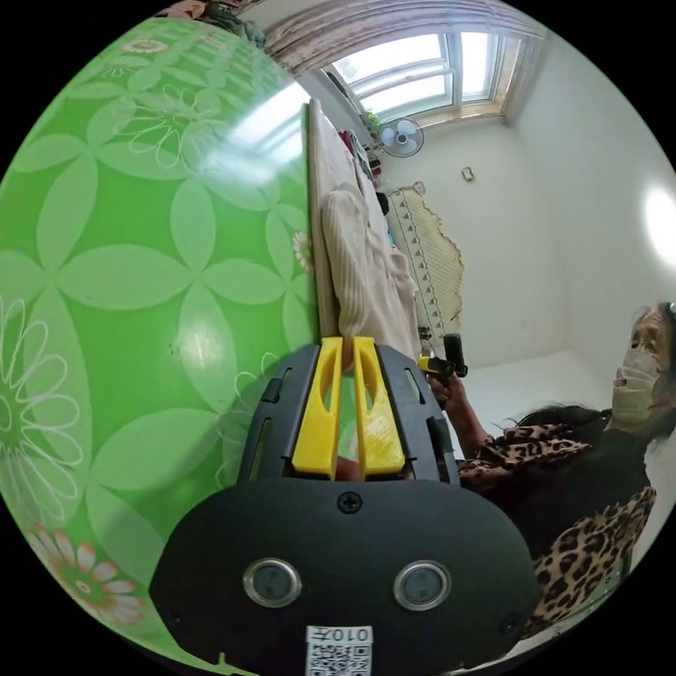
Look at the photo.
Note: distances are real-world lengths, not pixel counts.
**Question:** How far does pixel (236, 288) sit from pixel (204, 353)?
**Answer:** 0.048m

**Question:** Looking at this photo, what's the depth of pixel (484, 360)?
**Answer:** 2.779m

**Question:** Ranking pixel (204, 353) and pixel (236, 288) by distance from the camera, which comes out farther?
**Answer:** pixel (236, 288)

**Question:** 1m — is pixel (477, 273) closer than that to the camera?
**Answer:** no

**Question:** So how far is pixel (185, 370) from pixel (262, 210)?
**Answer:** 0.142m

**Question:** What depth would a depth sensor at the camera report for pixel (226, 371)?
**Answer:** 0.112m

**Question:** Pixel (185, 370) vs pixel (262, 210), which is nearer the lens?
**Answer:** pixel (185, 370)

